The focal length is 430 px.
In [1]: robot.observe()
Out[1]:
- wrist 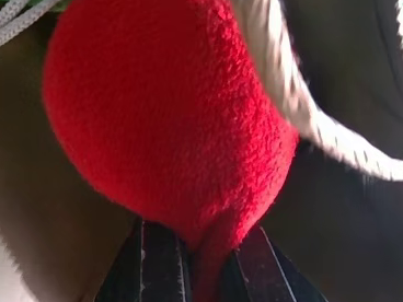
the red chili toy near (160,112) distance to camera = 0.07 metres.
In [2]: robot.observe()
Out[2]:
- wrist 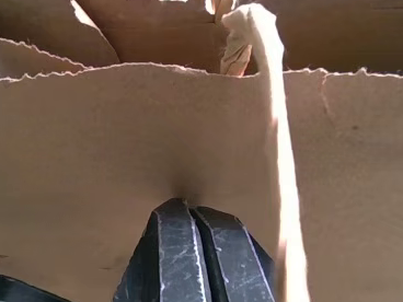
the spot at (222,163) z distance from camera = 0.09 metres.
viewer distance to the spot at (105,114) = 0.08 metres.
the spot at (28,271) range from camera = 0.11 metres.
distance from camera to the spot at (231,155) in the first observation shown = 0.07 metres.
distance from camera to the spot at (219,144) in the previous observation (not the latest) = 0.07 metres.
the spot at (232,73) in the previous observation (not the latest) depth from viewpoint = 0.07 metres.
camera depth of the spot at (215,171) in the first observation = 0.07 metres.
